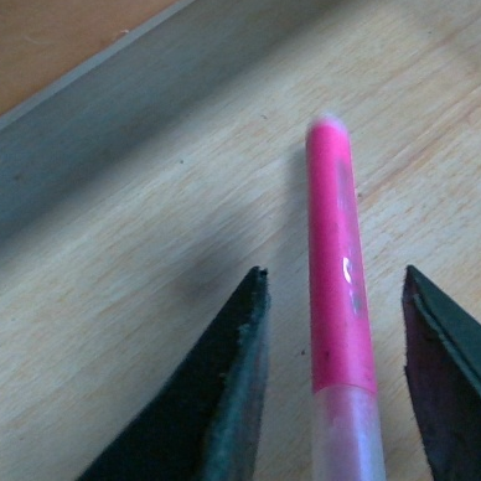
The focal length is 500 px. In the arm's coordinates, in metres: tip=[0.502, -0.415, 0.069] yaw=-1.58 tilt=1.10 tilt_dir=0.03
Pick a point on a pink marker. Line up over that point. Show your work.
Pink marker: at (337, 387)
Going straight down, the gripper lands at: (319, 358)
Offset right in the picture ≈ 0.004 m
Offset up in the picture ≈ -0.009 m
Picture right, in the arm's axes = (cos(yaw), sin(yaw)) = (cos(-1.58), sin(-1.58)) = (-0.009, -1.000)
Picture up, in the arm's axes = (-sin(yaw), cos(yaw)) = (1.000, -0.009)
Move = offset right · picture right + offset up · picture up = 0.004 · (-0.009, -1.000) + (-0.009) · (1.000, -0.009) = (-0.009, -0.004) m
Target = tip + move = (0.502, -0.415) + (-0.009, -0.004) = (0.493, -0.419) m
Length of the move = √((-0.009)² + (-0.004)²) = 0.010 m
Already lined up (within 0.02 m)? 0.010 < 0.02, so yes
